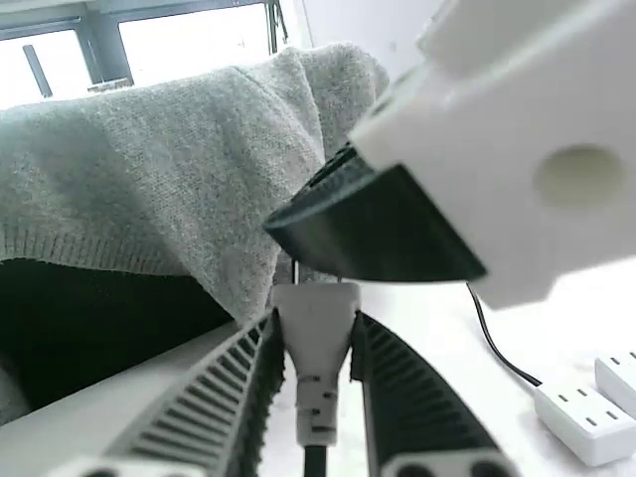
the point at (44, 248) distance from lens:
34.8 cm
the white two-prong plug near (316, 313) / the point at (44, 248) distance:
30.3 cm
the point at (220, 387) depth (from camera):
9.7 cm
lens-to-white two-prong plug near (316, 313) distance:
12.5 cm
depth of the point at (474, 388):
27.6 cm
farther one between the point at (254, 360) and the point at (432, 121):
the point at (254, 360)
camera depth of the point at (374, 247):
9.1 cm
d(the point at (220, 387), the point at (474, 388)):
22.4 cm
